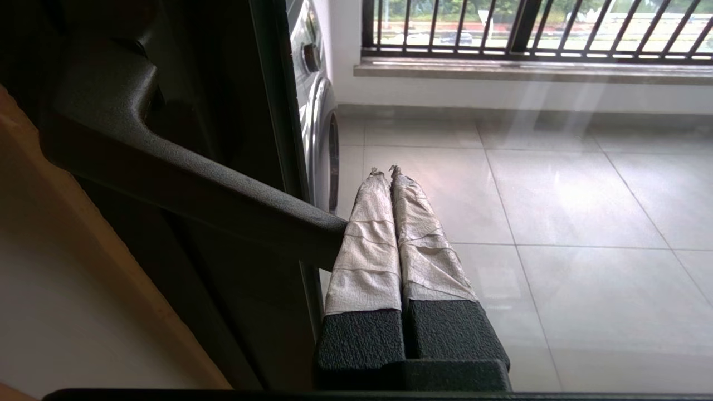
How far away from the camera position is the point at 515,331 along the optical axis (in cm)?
117.2

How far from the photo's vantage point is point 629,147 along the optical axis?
5.478ft

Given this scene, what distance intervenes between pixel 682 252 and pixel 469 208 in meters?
0.77

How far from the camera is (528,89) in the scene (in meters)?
1.77

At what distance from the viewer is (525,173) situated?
1.62 meters

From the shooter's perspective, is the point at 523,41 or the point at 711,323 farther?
the point at 523,41

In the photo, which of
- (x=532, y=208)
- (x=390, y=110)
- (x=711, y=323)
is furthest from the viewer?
(x=390, y=110)

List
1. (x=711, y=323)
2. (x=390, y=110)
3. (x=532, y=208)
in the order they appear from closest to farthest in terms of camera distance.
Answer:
1. (x=711, y=323)
2. (x=532, y=208)
3. (x=390, y=110)

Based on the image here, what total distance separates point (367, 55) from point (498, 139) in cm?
80.7

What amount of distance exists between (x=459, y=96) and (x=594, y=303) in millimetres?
1131

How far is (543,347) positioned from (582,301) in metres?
0.24

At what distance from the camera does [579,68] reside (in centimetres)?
172.8

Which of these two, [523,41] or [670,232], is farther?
[523,41]

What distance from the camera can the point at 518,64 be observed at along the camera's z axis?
1.76m

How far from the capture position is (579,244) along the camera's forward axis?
4.475 feet

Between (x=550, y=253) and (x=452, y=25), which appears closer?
(x=550, y=253)

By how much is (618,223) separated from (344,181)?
112.8 centimetres

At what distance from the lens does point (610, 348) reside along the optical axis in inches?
43.79

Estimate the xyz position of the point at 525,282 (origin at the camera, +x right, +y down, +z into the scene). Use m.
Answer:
(0.597, 0.273, 1.277)

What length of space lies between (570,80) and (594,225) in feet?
2.43

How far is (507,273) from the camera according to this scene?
1.31 m

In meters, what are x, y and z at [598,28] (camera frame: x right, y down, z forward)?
(1.189, -0.878, 1.752)

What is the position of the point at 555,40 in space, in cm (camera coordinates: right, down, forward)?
(101.6, -85.2, 183.1)
